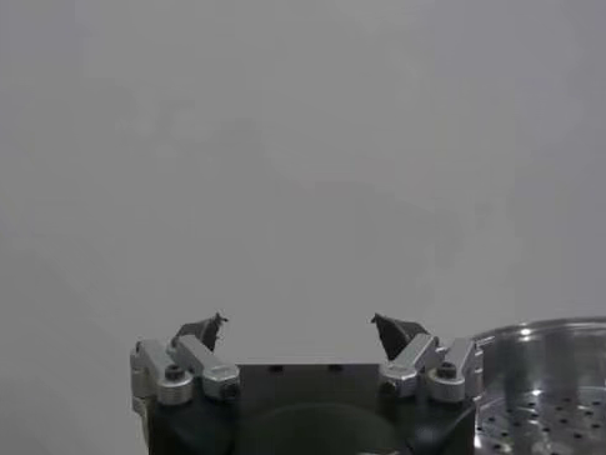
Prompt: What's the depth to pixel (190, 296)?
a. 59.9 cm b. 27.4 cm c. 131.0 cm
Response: a. 59.9 cm

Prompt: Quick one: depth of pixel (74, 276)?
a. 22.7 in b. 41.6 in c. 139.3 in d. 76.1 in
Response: a. 22.7 in

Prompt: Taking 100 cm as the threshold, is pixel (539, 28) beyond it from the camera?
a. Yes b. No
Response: b. No

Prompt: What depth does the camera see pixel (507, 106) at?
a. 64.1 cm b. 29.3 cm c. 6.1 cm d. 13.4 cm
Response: a. 64.1 cm

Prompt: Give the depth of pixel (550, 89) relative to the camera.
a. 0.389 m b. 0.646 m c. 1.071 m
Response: b. 0.646 m

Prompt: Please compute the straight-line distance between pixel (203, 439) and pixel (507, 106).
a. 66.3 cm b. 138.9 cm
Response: a. 66.3 cm

